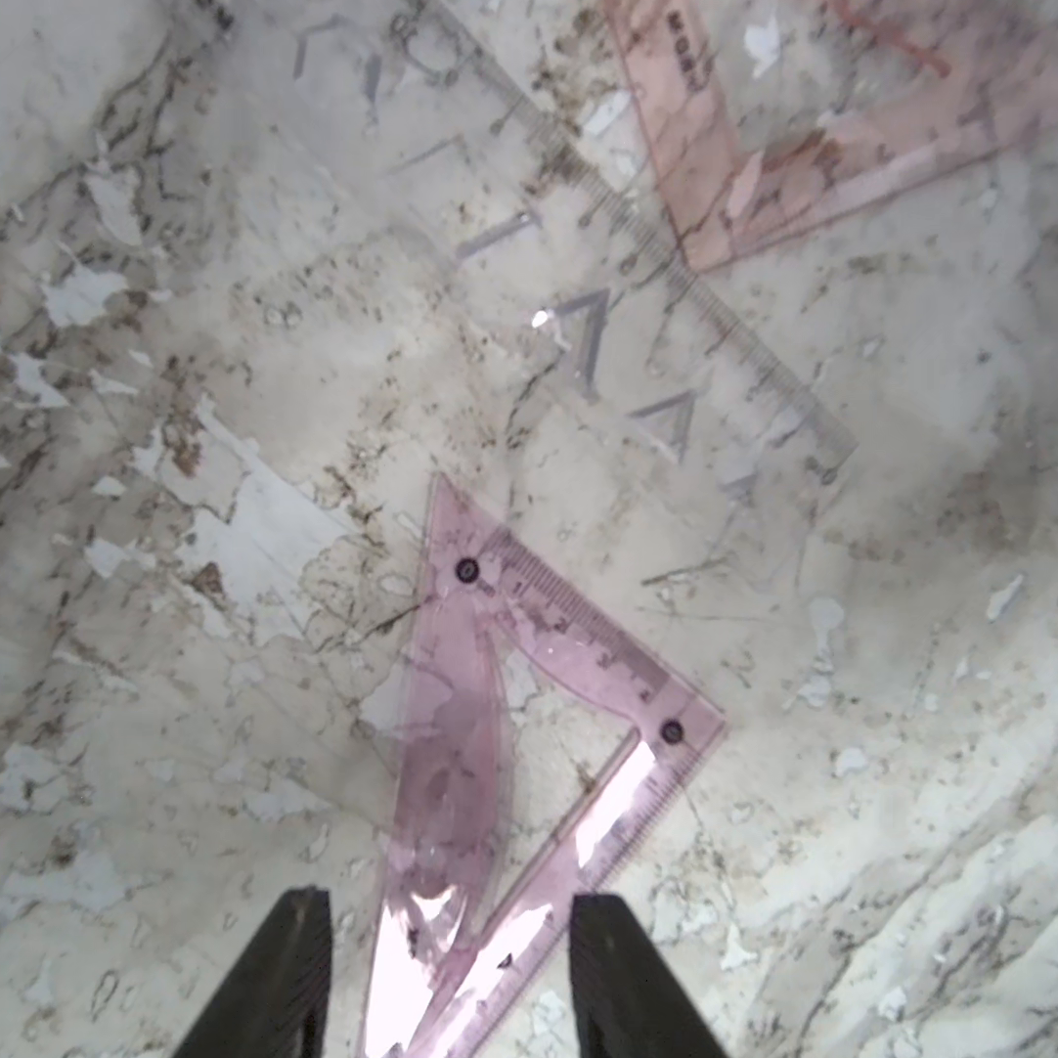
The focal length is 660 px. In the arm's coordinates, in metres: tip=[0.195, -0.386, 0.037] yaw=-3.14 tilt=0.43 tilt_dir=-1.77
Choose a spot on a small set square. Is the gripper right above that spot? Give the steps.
Small set square: pixel (446, 766)
Where the gripper would land: (434, 841)
Error right in the image ≈ 0.002 m
Error up in the image ≈ 0.013 m
Image right, in the arm's axes = (cos(yaw), sin(yaw)) = (cos(-3.14), sin(-3.14)) = (-1.000, -0.002)
Image up, in the arm's axes = (-sin(yaw), cos(yaw)) = (0.002, -1.000)
Move = error right × image right + error up × image up = 0.002 × (-1.000, -0.002) + 0.013 × (0.002, -1.000) = (-0.002, -0.013) m
Target = tip + move = (0.195, -0.386) + (-0.002, -0.013) = (0.193, -0.399) m
Length of the move = √((-0.002)² + (-0.013)²) = 0.013 m
Lined up (within 0.02 m)? 0.013 < 0.02, so yes
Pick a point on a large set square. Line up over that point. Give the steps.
Large set square: pixel (700, 106)
Where the gripper would land: (434, 841)
Error right in the image ≈ 0.045 m
Error up in the image ≈ 0.120 m
Image right, in the arm's axes = (cos(yaw), sin(yaw)) = (cos(-3.14), sin(-3.14)) = (-1.000, -0.002)
Image up, in the arm's axes = (-sin(yaw), cos(yaw)) = (0.002, -1.000)
Move = error right × image right + error up × image up = 0.045 × (-1.000, -0.002) + 0.120 × (0.002, -1.000) = (-0.045, -0.120) m
Target = tip + move = (0.195, -0.386) + (-0.045, -0.120) = (0.150, -0.506) m
Length of the move = √((-0.045)² + (-0.120)²) = 0.128 m
Lined up before moving (within 0.02 m)? 0.128 ≥ 0.02, so no
